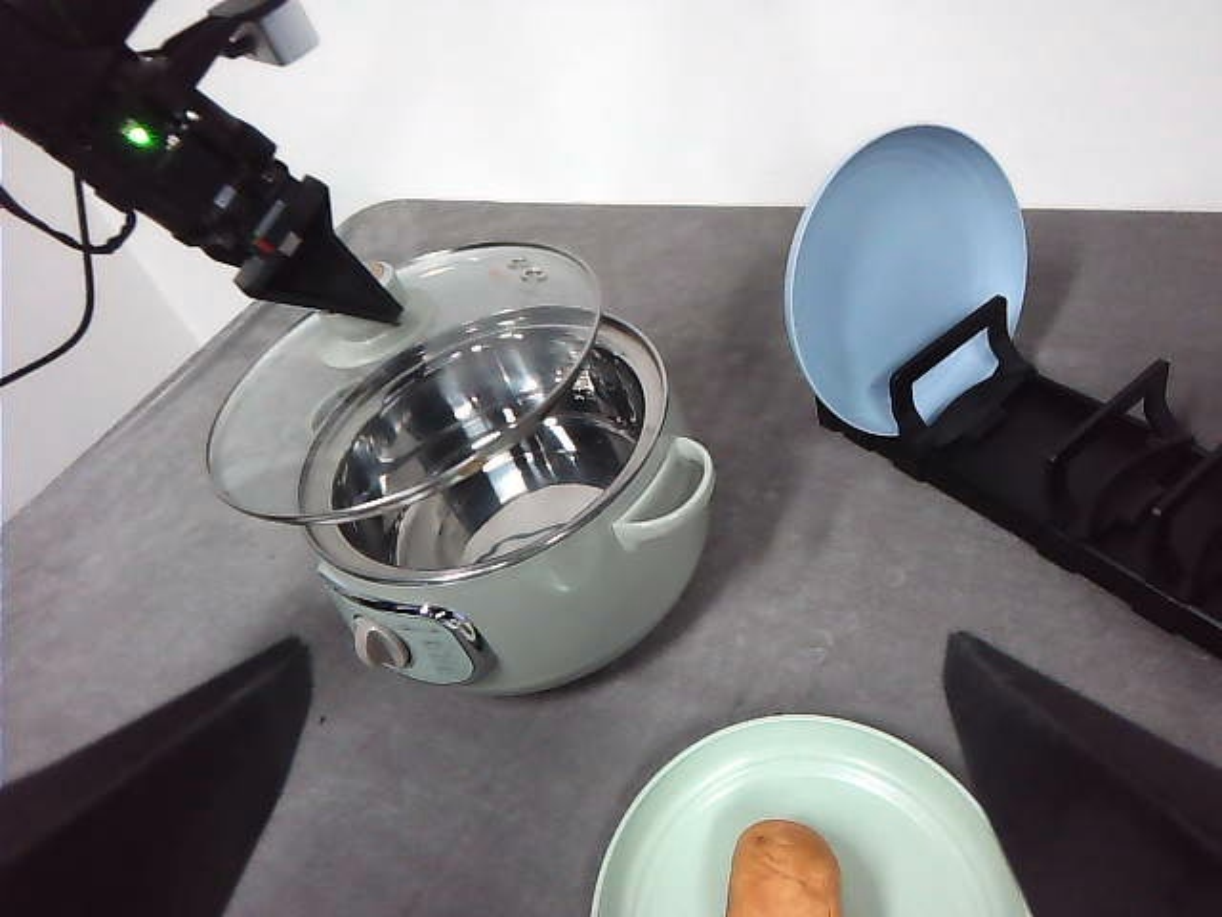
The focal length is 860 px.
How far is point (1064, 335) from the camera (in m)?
0.645
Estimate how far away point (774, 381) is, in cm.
69.4
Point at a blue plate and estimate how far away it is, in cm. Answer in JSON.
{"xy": [907, 266], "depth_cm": 59.1}
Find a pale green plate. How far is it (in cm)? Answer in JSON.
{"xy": [841, 772], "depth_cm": 45.2}
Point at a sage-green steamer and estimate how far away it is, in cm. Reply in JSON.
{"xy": [518, 495], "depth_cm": 63.1}
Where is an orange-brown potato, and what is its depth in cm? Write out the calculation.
Position in the image: (783, 872)
Opposite edges: (732, 868), (839, 868)
Apparent span = 839 - 732 = 107 px
Physical span: about 4.8 cm
Distance = focal length * physical span / apparent span = 860 * 4.8 / 107 = 38.6 cm
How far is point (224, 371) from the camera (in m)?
0.919
